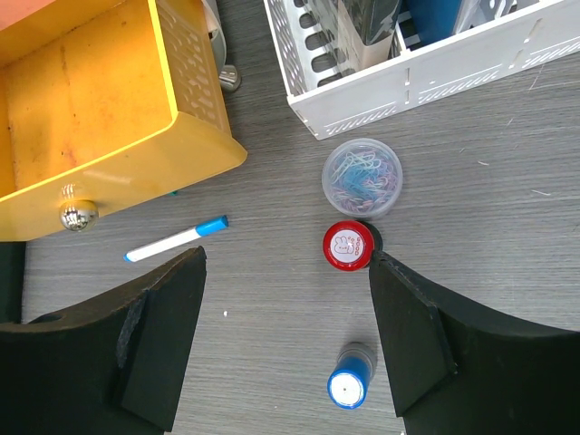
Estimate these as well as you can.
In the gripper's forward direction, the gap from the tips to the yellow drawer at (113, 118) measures one hundred fifty-six millimetres.
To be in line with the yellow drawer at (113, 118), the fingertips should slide one hundred thirty-eight millimetres left.
